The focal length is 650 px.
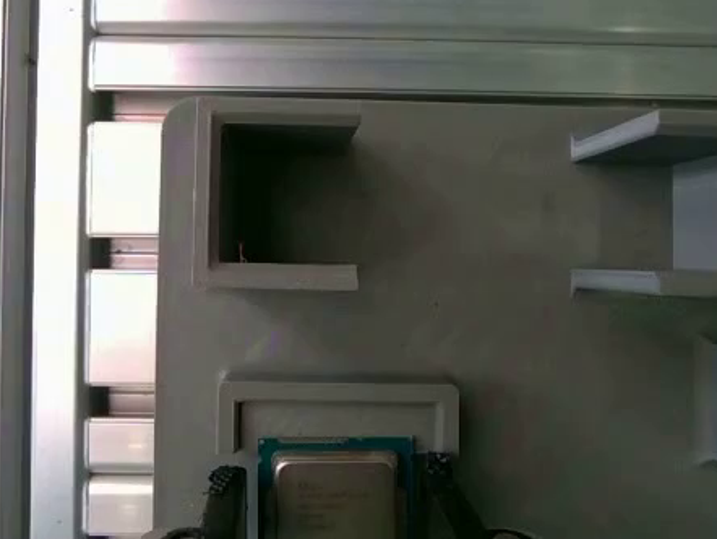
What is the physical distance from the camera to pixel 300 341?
167 millimetres

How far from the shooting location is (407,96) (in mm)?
175

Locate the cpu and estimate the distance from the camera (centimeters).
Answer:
[334,518], 15.5 centimeters

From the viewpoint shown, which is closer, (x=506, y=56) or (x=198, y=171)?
(x=198, y=171)

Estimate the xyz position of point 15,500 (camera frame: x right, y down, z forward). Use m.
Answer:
(-0.093, 0.063, 0.169)

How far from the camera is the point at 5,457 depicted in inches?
6.57

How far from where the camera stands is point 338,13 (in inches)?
6.82

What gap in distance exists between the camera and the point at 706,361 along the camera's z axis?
0.582 feet

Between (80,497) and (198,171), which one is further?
(80,497)

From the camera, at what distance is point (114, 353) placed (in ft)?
0.553

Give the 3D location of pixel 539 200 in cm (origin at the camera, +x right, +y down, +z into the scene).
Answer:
(4.7, -1.8, 17.3)

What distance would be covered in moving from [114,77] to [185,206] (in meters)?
0.042

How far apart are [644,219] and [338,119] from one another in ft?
0.300

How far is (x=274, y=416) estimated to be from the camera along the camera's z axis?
0.158m

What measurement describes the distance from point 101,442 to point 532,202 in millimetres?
132

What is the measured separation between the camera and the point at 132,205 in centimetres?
16.8
